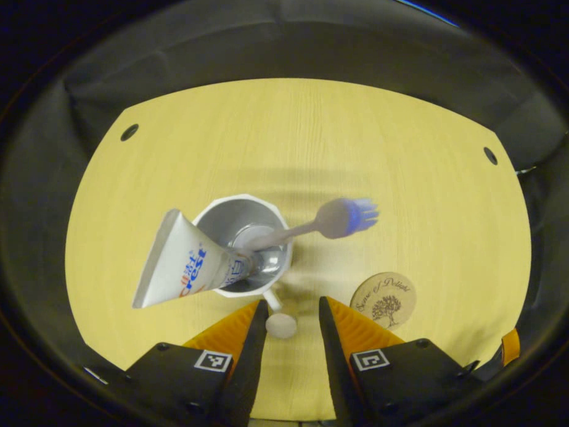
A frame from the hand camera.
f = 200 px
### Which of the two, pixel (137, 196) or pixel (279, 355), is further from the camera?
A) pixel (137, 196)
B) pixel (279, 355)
A

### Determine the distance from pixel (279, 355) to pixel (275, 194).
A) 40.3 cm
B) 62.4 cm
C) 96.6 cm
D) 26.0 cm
D

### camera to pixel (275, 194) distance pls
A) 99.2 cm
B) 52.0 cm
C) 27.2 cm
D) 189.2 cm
C

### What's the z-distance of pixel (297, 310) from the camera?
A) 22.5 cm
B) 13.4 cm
A

